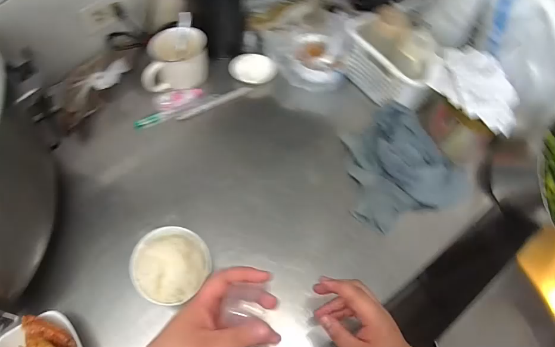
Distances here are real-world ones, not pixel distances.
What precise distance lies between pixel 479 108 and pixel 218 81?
0.44 metres

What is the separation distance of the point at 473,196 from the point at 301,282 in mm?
340

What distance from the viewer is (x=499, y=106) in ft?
1.62

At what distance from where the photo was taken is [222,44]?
0.67 meters

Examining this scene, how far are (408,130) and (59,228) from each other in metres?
0.59

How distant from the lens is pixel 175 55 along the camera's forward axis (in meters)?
0.62

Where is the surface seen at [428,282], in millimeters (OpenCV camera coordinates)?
(516, 356, 1127)

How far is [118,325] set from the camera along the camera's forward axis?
443 millimetres

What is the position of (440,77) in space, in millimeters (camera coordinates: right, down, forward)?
(250, -154, 517)

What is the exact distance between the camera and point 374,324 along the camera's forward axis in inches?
13.83

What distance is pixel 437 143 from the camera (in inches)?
23.12

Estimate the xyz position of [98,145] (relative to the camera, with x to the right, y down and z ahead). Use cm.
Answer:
(-31.2, -5.6, 58.9)

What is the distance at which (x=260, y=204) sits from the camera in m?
0.55

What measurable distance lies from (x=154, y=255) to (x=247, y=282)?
6.68 inches

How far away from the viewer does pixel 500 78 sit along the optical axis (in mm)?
502

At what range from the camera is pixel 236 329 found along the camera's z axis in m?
0.28

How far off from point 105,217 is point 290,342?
33.4cm
